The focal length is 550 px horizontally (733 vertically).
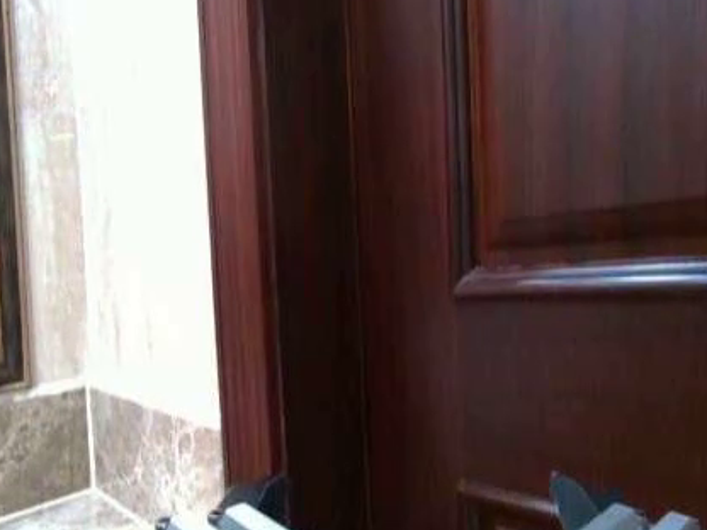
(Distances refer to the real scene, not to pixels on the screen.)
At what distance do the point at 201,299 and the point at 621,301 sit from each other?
0.400 meters

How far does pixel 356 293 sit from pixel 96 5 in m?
0.501

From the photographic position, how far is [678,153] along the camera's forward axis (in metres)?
0.331

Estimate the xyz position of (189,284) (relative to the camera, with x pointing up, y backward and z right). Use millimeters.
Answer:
(-16, -594, -171)

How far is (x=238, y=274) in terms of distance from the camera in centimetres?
49.8

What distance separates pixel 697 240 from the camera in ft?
1.064

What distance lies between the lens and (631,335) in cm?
35.2

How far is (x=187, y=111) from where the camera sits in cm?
59.3

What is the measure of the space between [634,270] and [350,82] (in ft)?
0.981

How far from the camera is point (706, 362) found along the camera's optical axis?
0.319m

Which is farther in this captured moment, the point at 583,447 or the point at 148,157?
the point at 148,157

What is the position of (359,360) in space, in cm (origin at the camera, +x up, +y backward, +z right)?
(-7.1, -53.9, 0.8)

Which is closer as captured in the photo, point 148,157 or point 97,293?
point 148,157

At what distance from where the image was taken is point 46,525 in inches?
27.22

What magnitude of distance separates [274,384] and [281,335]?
0.109ft

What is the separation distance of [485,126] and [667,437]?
21.7 cm

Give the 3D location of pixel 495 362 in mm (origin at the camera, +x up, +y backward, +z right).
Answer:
(-58, -430, 114)

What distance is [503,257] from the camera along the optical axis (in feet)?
1.403

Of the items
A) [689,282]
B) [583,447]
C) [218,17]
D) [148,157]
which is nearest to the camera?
[689,282]

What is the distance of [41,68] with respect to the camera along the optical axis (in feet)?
2.600

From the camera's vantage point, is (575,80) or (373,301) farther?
(373,301)

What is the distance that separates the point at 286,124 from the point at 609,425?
12.72 inches

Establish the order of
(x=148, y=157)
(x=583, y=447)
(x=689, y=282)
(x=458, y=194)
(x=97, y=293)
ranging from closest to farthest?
(x=689, y=282) → (x=583, y=447) → (x=458, y=194) → (x=148, y=157) → (x=97, y=293)
